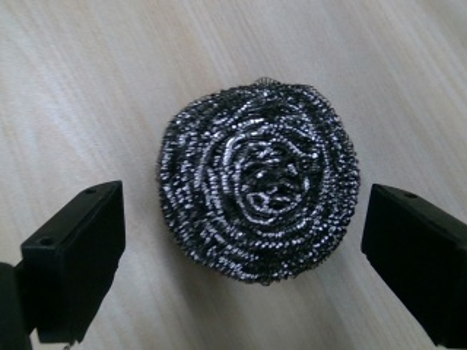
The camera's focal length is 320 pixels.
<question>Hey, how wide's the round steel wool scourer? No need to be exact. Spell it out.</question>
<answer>two inches</answer>
